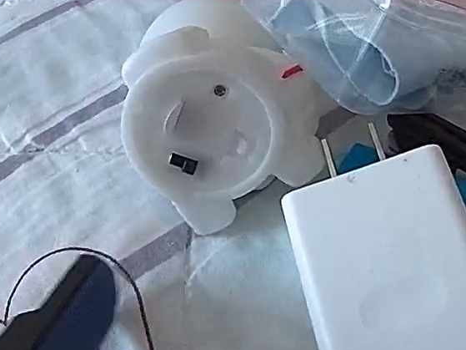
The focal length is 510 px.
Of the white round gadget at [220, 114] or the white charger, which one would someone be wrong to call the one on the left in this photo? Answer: the white charger
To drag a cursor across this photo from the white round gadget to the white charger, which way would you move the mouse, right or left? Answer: right
